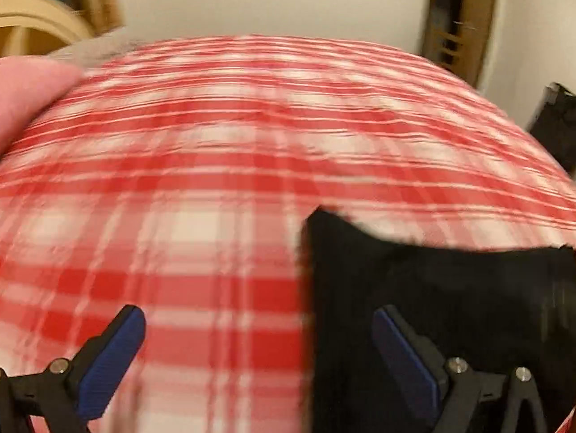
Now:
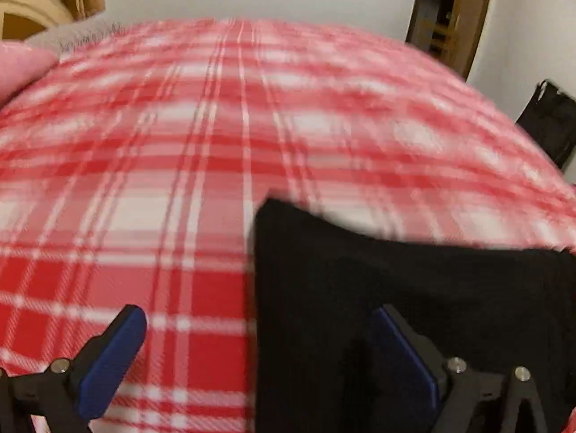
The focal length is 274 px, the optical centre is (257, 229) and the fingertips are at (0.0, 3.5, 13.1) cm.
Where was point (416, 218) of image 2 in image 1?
[432, 227]
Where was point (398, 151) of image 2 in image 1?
[415, 165]
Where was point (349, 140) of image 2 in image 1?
[371, 155]
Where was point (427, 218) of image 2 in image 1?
[443, 227]
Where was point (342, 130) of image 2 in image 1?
[364, 146]
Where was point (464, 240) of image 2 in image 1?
[475, 246]
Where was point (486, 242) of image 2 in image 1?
[495, 247]
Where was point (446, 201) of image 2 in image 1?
[460, 211]
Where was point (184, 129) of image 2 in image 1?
[222, 147]
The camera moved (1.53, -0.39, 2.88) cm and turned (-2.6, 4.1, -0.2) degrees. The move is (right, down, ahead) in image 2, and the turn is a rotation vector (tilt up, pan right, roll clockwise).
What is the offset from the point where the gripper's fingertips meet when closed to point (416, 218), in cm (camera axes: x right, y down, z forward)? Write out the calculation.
Same point in image 1: (432, 227)
Lens distortion: too large to triangulate
Estimated depth ≈ 21.5 cm
Right of the camera ≈ 14.2 cm
Down from the camera ≈ -0.9 cm
From the fingertips = (right, down, depth) - fingertips = (14.2, -0.9, 21.5) - (0.0, 3.5, 13.1) = (14.2, -4.4, 8.4) cm
Between the fingers? no
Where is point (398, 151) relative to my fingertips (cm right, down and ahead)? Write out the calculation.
Same point in image 1: (415, 165)
Lens distortion: too large to triangulate
Estimated depth ≈ 28.7 cm
Right of the camera ≈ 16.9 cm
Down from the camera ≈ -9.2 cm
From the fingertips = (right, down, depth) - fingertips = (16.9, -9.2, 28.7) - (0.0, 3.5, 13.1) = (16.9, -12.7, 15.6) cm
Between the fingers? no
